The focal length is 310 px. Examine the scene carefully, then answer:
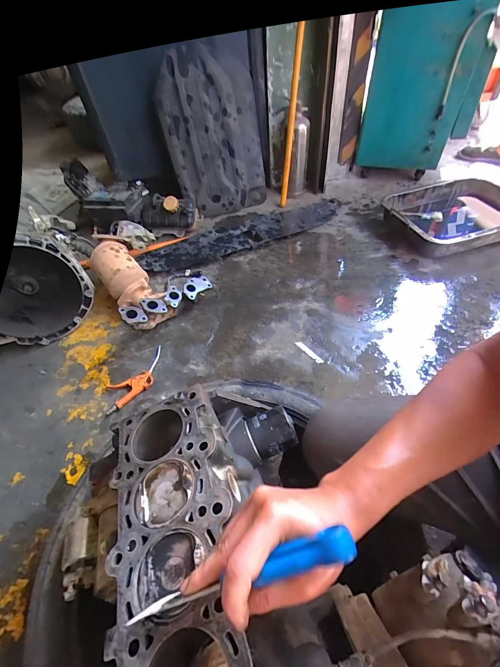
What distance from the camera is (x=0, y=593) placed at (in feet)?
1.970

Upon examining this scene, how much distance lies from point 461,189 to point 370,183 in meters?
0.410

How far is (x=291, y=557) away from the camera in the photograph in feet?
0.735

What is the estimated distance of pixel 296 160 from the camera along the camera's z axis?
1478mm

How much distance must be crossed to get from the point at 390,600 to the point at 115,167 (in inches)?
69.87

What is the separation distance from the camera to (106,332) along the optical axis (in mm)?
1047

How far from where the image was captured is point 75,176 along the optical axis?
1405mm

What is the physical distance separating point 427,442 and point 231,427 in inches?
11.04

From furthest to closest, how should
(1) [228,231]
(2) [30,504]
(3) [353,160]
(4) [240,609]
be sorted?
(3) [353,160], (1) [228,231], (2) [30,504], (4) [240,609]

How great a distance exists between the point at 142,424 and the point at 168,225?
1.157 m

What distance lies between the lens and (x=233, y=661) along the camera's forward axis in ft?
0.796

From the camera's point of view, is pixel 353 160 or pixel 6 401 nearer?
pixel 6 401

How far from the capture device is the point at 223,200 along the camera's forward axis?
1.445 meters

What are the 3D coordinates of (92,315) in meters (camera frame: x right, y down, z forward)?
(-0.568, -0.065, 1.112)

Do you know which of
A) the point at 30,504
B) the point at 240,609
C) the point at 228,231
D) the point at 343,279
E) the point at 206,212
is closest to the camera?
the point at 240,609

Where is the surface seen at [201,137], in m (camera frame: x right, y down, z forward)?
(-0.203, -0.814, 1.282)

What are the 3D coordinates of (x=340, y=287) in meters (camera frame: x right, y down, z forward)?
(0.322, -0.161, 1.090)

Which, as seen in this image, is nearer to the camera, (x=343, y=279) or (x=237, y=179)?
(x=343, y=279)

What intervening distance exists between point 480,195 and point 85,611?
6.149 ft

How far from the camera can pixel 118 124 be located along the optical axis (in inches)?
49.98

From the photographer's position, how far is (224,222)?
144.2cm

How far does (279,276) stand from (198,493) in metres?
0.913

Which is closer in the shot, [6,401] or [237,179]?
[6,401]
